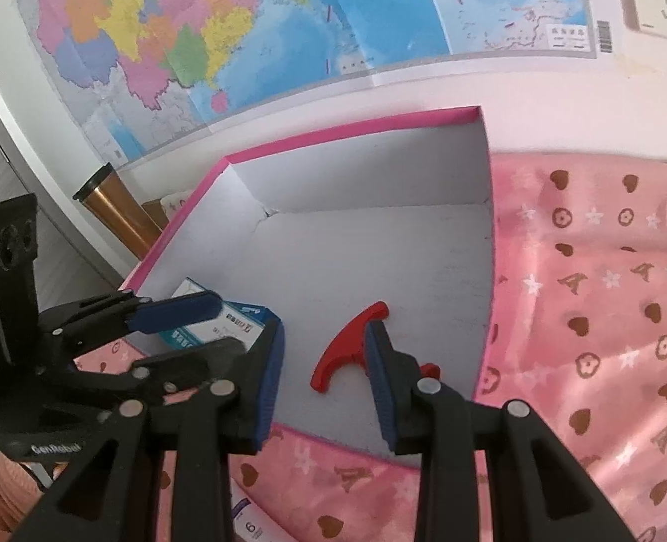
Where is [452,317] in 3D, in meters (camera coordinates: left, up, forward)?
(-0.091, -0.036, 0.222)

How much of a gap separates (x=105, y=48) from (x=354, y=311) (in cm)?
54.1

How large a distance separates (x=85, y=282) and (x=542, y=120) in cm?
165.3

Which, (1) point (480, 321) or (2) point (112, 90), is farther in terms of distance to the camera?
(2) point (112, 90)

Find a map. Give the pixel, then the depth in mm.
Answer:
(285,19), 212 mm

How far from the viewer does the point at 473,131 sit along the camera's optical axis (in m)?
0.209

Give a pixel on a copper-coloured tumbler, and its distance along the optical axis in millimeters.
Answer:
[120, 214], 409 millimeters

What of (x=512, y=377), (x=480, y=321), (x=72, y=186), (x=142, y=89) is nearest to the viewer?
(x=512, y=377)

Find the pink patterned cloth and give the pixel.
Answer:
[609, 338]

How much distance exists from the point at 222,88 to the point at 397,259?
11.17 inches

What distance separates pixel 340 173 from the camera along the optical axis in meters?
0.304

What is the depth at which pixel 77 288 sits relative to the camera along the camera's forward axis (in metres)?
1.079

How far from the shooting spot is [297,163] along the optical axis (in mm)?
313

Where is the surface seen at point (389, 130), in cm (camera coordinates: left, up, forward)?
(-5.0, 12.0, 24.2)

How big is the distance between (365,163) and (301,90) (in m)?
0.104

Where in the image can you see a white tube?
(260, 533)

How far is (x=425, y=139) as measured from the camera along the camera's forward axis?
23.6cm

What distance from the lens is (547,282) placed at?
20.7 centimetres

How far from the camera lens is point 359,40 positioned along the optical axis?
211 millimetres

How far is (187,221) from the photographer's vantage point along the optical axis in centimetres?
30.5

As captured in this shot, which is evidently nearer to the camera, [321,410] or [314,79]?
[321,410]
